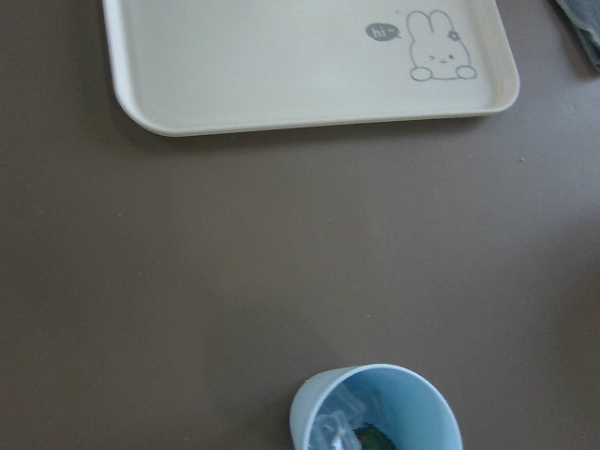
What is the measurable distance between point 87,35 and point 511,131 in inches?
12.82

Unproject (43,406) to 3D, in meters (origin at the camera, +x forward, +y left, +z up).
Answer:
(0.243, 0.144, -0.100)

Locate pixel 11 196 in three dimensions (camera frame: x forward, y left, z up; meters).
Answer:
(0.264, 0.175, 0.019)

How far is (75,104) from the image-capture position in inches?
11.17

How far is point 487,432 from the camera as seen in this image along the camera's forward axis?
0.294 meters

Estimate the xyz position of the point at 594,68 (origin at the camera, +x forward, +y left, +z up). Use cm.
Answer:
(38.9, -26.4, 14.3)

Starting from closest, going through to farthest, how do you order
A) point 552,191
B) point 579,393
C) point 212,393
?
point 212,393 → point 579,393 → point 552,191

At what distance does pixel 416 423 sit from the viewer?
0.229 meters

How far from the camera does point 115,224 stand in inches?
10.74

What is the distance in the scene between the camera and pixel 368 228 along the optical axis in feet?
1.012

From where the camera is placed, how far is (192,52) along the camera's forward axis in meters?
0.308

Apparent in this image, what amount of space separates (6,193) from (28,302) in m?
0.068

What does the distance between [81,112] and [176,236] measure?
0.336 feet

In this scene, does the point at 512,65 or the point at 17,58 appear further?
the point at 512,65

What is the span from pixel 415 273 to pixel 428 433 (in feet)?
0.377

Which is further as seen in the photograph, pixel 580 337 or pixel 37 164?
pixel 580 337

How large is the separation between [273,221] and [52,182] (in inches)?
5.49

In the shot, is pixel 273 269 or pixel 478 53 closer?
pixel 273 269

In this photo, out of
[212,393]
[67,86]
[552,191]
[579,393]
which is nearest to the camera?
[212,393]

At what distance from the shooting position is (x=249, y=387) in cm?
26.8

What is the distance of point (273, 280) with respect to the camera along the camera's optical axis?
0.938ft

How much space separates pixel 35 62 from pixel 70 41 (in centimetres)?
2.7

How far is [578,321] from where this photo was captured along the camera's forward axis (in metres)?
0.328
